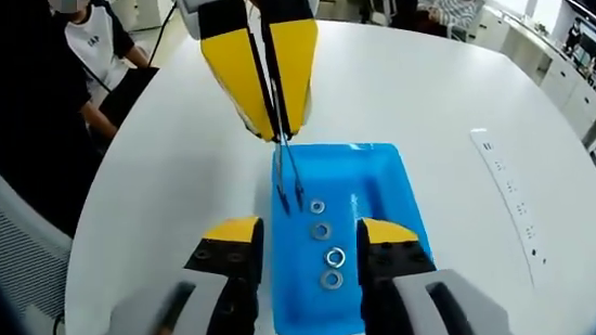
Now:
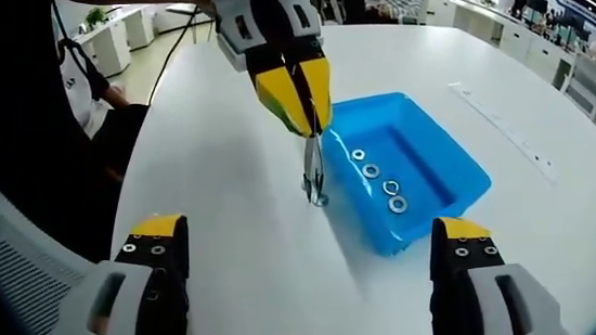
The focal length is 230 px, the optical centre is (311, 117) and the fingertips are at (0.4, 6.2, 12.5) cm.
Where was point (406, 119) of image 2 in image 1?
[388, 177]
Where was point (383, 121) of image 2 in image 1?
[363, 173]
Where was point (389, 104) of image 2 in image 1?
[376, 156]
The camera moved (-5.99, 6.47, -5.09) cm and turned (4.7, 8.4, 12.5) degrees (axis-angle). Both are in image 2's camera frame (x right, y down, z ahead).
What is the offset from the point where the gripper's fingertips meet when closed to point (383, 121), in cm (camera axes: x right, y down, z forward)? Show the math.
In image 1: (363, 173)
Lens distortion: small
Corrected for the turn = (363, 173) rotated by (-4.7, -8.4, -12.5) degrees = (342, 183)
Disparity in y = 183 - 121 = 62 px
Pixels from centre = 183 - 117 = 66 px
Depth = (focal length * move down - pixels from centre * move ahead) / disparity = (230 * 6.47 - 66 * (-5.09)) / 62 = (1488.1 - (-335.94)) / 62 = 1824.04 / 62 = 29.4 cm
Right of the camera: about 9.5 cm
Down from the camera: about 0.5 cm
Offset = (right, down, depth) - fingertips = (9.5, 0.5, 29.4) - (0.4, 6.2, 12.5) = (9.1, -5.7, 16.9) cm
If I closed now, would that point be between the fingertips? no
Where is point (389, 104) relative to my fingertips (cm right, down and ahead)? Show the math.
In image 1: (376, 156)
Lens distortion: small
Corrected for the turn = (376, 156) rotated by (-4.7, -8.4, -12.5) degrees = (350, 163)
Disparity in y = 163 - 104 = 59 px
Pixels from centre = 163 - 117 = 46 px
Depth = (focal length * move down - pixels from centre * move ahead) / disparity = (230 * 6.47 - 46 * (-5.09)) / 59 = (1488.1 - (-234.14)) / 59 = 1722.24 / 59 = 29.2 cm
Right of the camera: about 10.3 cm
Down from the camera: about -1.8 cm
Offset = (right, down, depth) - fingertips = (10.3, -1.8, 29.2) - (0.4, 6.2, 12.5) = (9.9, -8.0, 16.7) cm
If I closed now, would that point be between the fingertips? no
